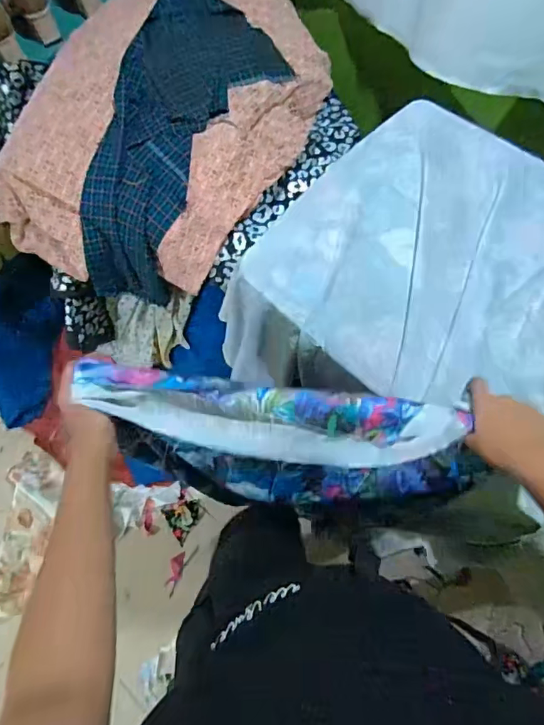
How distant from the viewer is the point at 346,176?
2.467 feet

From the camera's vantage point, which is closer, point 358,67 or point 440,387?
point 440,387

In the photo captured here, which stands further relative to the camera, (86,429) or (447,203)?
(447,203)

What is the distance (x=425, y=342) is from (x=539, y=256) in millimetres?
228

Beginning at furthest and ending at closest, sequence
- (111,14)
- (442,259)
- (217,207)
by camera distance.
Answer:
(111,14) > (217,207) > (442,259)

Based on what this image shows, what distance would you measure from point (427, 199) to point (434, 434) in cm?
38.1

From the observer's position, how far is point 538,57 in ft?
3.064

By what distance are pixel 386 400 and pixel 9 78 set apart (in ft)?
3.322

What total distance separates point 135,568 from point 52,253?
790 millimetres

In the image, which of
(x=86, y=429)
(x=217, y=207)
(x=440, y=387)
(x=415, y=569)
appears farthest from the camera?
(x=415, y=569)

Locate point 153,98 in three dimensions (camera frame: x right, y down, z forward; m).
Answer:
(-0.210, -0.468, 0.844)

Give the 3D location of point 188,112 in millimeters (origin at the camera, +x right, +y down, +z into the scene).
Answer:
(-146, -437, 834)

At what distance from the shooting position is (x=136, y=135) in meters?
0.831

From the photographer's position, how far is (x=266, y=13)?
0.966 meters

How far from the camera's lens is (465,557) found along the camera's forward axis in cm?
119.4

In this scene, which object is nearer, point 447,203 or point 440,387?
point 440,387

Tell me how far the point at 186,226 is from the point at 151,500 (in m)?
0.763

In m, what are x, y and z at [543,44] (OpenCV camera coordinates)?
(0.529, -0.620, 0.914)

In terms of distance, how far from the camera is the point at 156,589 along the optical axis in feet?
4.016

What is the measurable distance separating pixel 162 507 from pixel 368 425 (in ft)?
2.889

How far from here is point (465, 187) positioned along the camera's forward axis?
0.738 metres

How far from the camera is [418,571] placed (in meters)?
1.203

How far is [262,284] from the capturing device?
2.250ft
